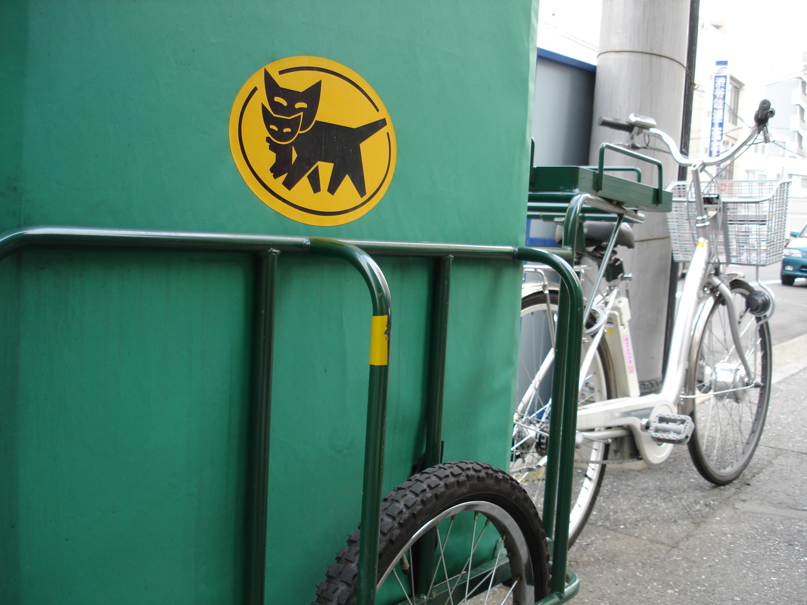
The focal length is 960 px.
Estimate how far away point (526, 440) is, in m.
2.004
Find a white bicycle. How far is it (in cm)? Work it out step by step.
Location: (695, 355)
Endpoints: (572, 542), (766, 100)
Size in the image = sqrt((766 - 572)^2 + (542 - 100)^2) = 483 px
Actual size ≈ 118.9 cm
Depth = focal length * actual size / size in the image = 960 * 118.9 / 483 = 236.3 cm
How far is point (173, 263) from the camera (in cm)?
128.8
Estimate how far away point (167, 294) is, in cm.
129.0
